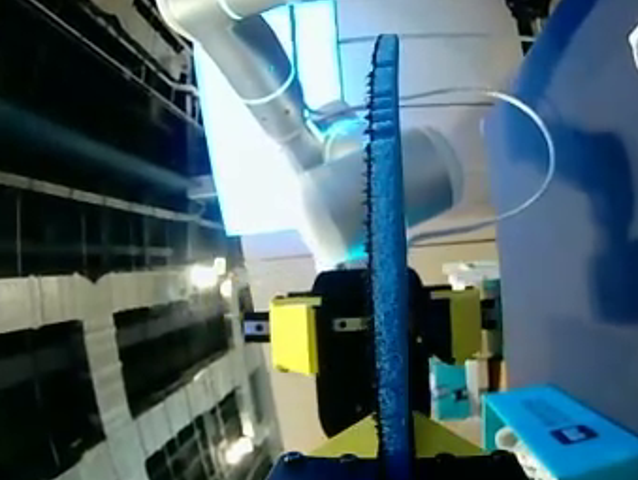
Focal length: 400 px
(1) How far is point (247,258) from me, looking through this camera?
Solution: 2.445 metres.
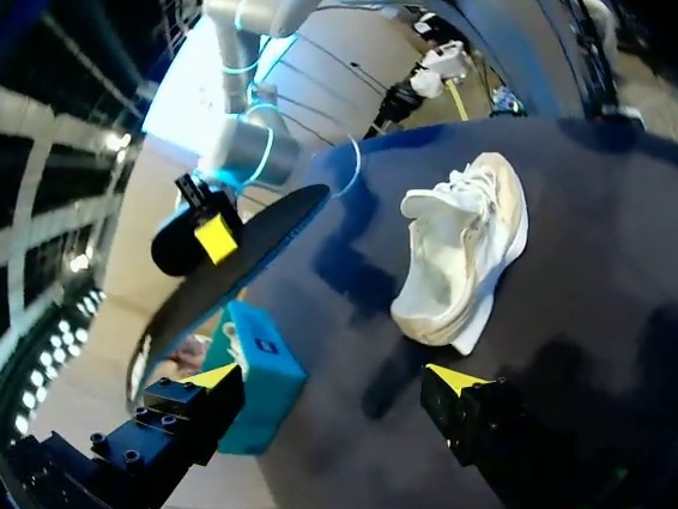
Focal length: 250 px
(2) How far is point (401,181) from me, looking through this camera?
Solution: 0.530 metres.
